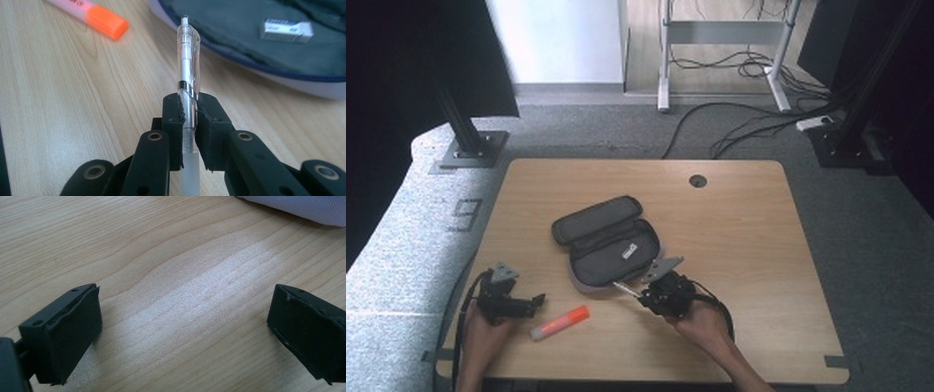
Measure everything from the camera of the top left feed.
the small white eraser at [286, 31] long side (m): 0.05
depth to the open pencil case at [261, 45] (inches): 7
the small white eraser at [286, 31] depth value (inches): 6
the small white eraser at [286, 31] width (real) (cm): 2
